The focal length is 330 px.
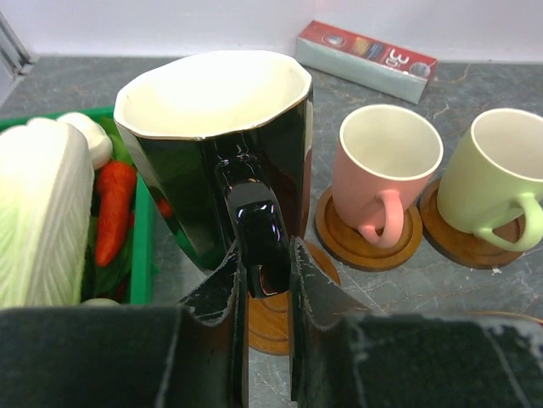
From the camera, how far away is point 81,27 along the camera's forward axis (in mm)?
525

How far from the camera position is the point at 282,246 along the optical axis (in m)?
0.11

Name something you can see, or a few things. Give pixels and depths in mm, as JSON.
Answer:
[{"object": "mug", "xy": [212, 144], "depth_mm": 112}, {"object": "saucer", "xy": [273, 330], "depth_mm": 279}]

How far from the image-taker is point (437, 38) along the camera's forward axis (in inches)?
20.44

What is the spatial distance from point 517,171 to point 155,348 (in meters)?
0.36

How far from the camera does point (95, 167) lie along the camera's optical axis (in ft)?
1.08

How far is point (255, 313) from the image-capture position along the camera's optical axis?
0.942 ft

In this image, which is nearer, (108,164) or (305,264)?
(305,264)

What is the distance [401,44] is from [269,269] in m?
0.54

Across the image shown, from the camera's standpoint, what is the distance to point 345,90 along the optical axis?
0.48 m

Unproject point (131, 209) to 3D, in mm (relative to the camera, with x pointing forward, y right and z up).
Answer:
(320, -140, -4)

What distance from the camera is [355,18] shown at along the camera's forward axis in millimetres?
500

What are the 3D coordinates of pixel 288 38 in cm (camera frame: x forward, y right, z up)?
(52.6, 2.0, 26.4)

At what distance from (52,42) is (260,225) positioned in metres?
0.64

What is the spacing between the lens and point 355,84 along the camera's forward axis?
0.48 metres

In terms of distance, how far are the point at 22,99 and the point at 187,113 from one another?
48.0cm

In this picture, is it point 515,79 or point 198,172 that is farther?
point 515,79

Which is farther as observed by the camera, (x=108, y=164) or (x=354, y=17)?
(x=354, y=17)
